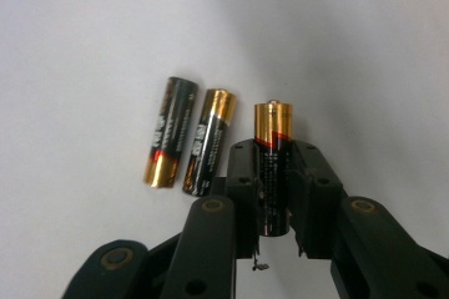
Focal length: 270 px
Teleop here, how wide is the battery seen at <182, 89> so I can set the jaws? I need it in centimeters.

1.3 centimeters

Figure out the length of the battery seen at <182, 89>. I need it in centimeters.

4.9 centimeters

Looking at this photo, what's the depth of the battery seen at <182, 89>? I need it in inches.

4.7 inches

